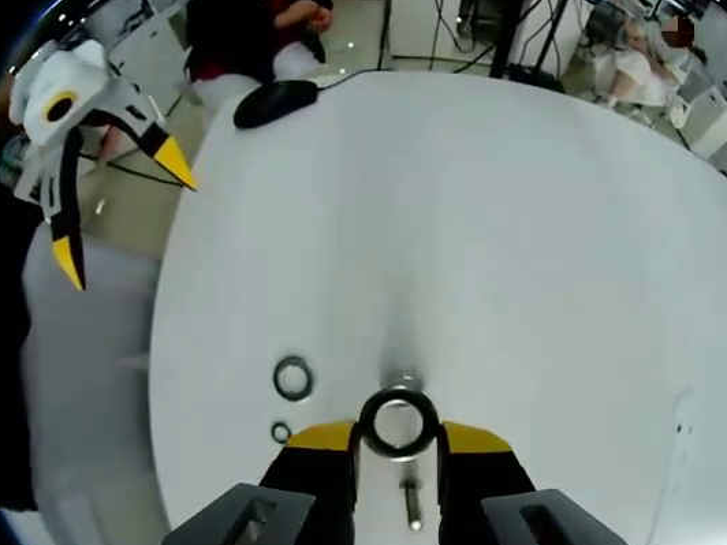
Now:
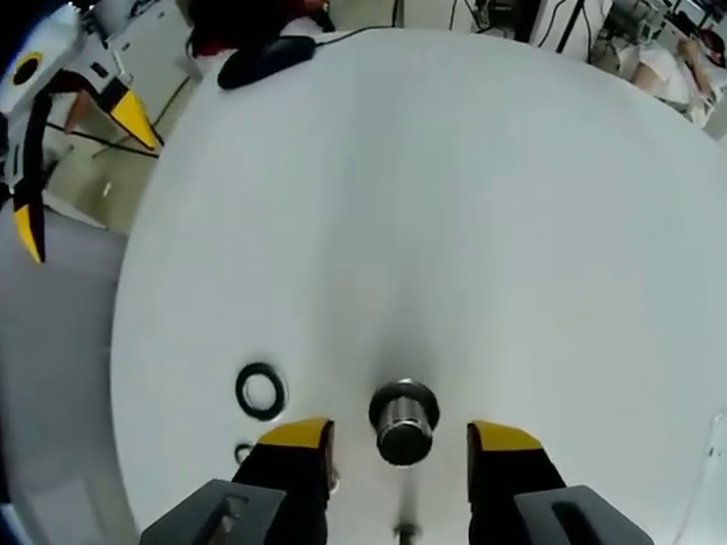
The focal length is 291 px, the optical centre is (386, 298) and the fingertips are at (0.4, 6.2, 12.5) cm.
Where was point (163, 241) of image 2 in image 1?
[196, 263]
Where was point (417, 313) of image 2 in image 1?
[410, 317]
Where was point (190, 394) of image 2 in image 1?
[228, 388]
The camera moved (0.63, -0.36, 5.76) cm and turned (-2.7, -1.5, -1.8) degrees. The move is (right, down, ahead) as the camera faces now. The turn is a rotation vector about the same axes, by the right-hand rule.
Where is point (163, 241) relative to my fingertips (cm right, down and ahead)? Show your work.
In image 1: (196, 263)
Lens distortion: too large to triangulate
Depth ≈ 18.3 cm
Right of the camera ≈ -18.3 cm
Down from the camera ≈ -4.7 cm
Offset = (right, down, depth) - fingertips = (-18.3, -4.7, 18.3) - (0.4, 6.2, 12.5) = (-18.7, -10.9, 5.8) cm
If I closed now, would that point be between the fingertips? no
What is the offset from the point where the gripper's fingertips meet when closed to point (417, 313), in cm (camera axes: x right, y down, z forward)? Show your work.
In image 1: (410, 317)
Lens distortion: small
Corrected for the turn = (410, 317) rotated by (2.7, 1.5, 1.8) degrees = (417, 304)
Parallax in y = 304 - 313 = -9 px, too small to triangulate
Depth ≈ 16.2 cm
Right of the camera = (x - centre x) × depth / focal length = (417 - 386) × 16.2 / 291 = 1.7 cm
Down from the camera = (y - centre y) × depth / focal length = (313 - 298) × 16.2 / 291 = 0.8 cm
Offset = (right, down, depth) - fingertips = (1.7, 0.8, 16.2) - (0.4, 6.2, 12.5) = (1.3, -5.4, 3.7) cm
If I closed now, would that point be between the fingertips? no
